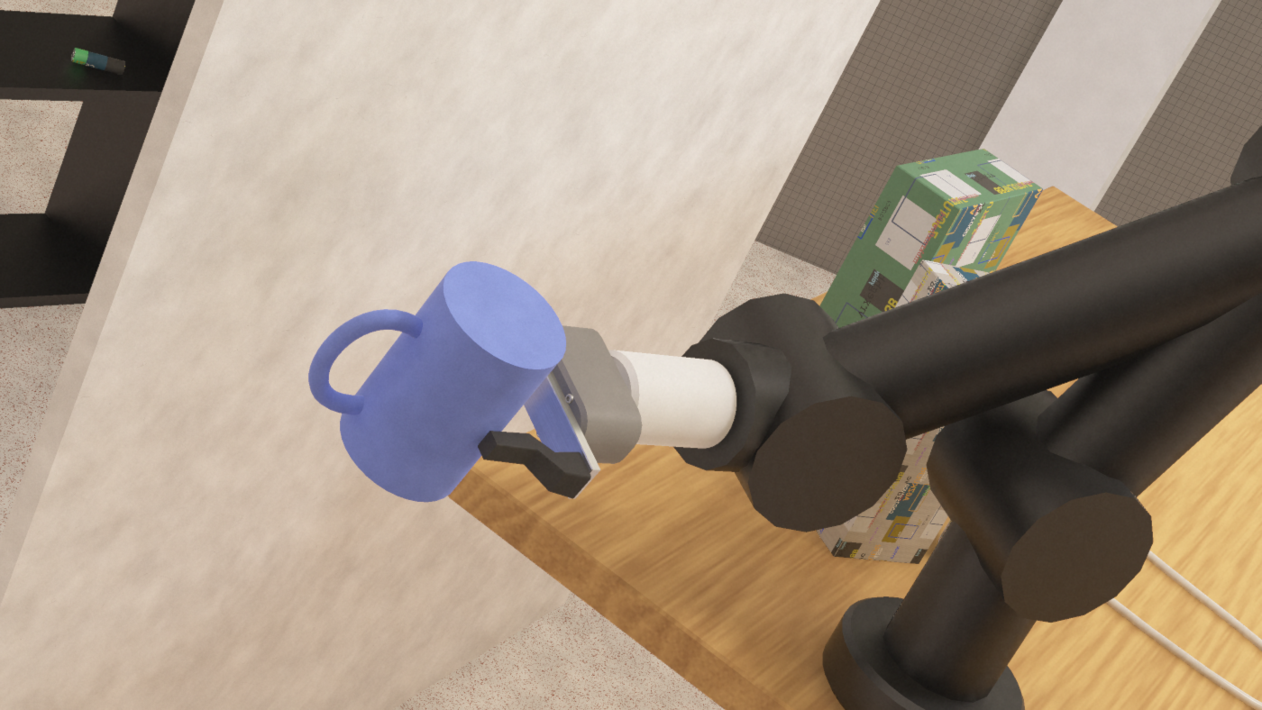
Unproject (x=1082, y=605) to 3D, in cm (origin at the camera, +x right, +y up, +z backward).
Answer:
(26.1, -14.5, -123.2)

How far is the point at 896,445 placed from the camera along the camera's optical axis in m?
1.198

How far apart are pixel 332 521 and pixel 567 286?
0.339 metres

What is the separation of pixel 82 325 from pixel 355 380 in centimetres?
40.5

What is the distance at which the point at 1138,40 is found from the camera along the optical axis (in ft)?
12.153

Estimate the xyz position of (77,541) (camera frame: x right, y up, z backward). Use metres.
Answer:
(-0.414, -0.139, -1.590)

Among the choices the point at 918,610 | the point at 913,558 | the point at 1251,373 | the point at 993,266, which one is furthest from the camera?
the point at 993,266

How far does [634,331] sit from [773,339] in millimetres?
1155

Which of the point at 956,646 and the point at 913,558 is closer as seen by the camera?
the point at 956,646

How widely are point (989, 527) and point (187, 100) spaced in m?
0.576

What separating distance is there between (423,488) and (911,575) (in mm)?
497

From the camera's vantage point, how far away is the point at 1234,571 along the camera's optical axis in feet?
5.513

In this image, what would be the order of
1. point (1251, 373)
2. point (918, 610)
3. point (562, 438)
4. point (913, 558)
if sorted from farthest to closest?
point (913, 558) → point (918, 610) → point (1251, 373) → point (562, 438)

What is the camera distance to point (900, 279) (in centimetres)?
154.6

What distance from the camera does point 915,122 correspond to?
12.989ft

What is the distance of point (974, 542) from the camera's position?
4.025ft

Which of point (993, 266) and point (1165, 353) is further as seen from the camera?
point (993, 266)

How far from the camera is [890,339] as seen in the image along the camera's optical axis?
119.3 cm

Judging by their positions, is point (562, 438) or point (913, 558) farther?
point (913, 558)

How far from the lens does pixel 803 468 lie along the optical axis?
118.6 centimetres

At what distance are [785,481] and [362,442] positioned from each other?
257 mm

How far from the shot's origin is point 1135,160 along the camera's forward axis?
3.983 m

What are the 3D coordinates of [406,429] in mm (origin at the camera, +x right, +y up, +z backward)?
(-110, -36, -1040)
